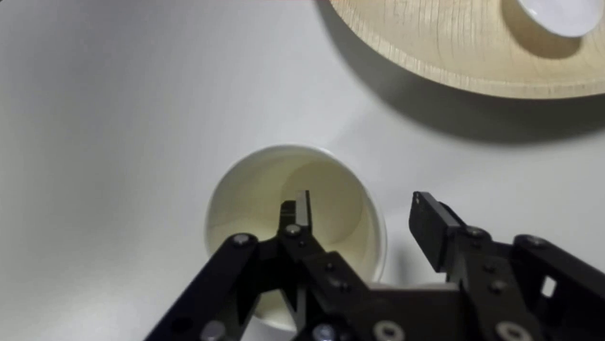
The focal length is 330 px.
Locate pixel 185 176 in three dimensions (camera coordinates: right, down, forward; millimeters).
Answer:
(-87, 5, 242)

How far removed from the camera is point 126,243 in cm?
25.7

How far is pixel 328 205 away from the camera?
0.22 metres

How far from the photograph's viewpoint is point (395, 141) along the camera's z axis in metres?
0.21

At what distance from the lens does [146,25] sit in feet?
0.79

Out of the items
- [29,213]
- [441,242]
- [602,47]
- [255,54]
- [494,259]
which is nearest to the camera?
[494,259]

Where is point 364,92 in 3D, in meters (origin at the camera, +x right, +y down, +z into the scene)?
(0.040, -0.050, 0.211)

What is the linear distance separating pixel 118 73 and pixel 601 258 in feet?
1.12

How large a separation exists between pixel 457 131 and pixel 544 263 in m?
0.11

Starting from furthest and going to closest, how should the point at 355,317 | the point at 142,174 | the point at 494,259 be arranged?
1. the point at 142,174
2. the point at 494,259
3. the point at 355,317

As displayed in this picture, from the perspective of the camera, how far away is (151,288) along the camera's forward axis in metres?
0.26

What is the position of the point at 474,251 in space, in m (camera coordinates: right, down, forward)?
(0.058, 0.027, 0.111)

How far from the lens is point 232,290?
0.304 feet

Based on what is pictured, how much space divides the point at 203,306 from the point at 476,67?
0.18m

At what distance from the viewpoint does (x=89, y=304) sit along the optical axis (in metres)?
0.27

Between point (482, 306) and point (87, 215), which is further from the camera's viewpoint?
point (87, 215)

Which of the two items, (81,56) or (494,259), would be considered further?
(81,56)

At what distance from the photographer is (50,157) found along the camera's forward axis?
267mm

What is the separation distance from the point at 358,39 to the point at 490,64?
7.7 centimetres

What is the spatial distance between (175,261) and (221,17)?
0.18 meters

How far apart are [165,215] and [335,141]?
0.14m

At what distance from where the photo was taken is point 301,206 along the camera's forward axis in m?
0.15

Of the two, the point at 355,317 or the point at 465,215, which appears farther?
the point at 465,215
